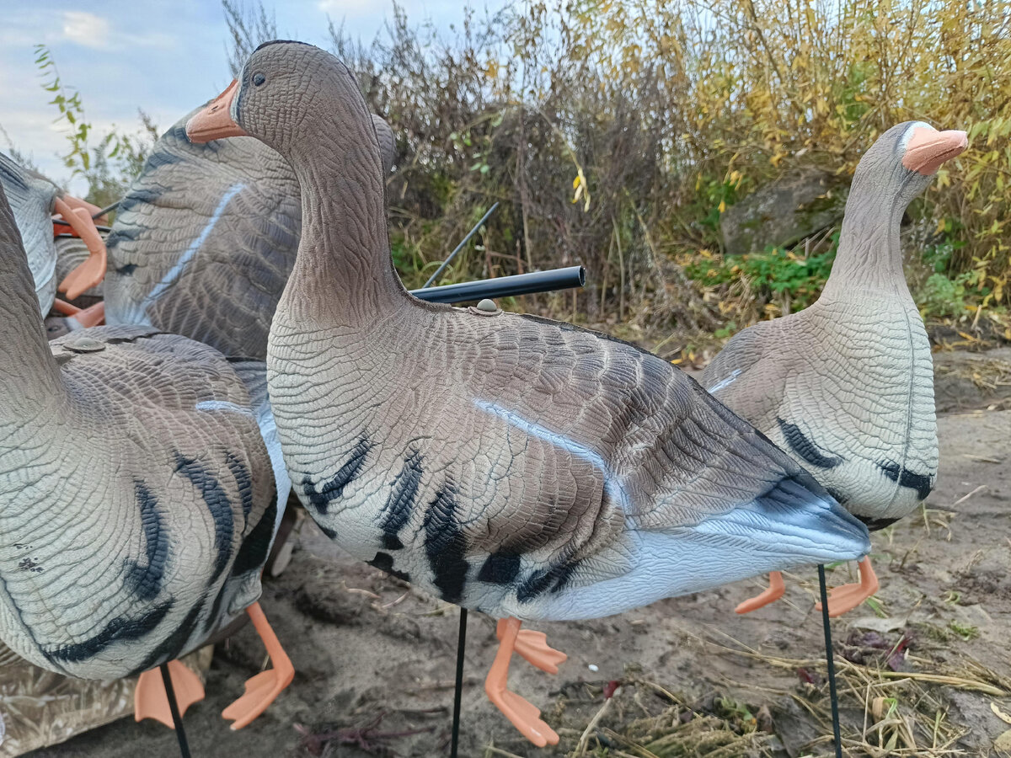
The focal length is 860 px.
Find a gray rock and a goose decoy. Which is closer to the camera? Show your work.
Gray rock: pixel (783, 211), depth ≈ 266.1 cm
Goose decoy: pixel (494, 415), depth ≈ 71.9 cm
Comparison: 71.9 < 266.1
Closer to the camera: goose decoy
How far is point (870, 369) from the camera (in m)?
0.915
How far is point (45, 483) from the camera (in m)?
0.721
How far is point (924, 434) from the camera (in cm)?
91.0
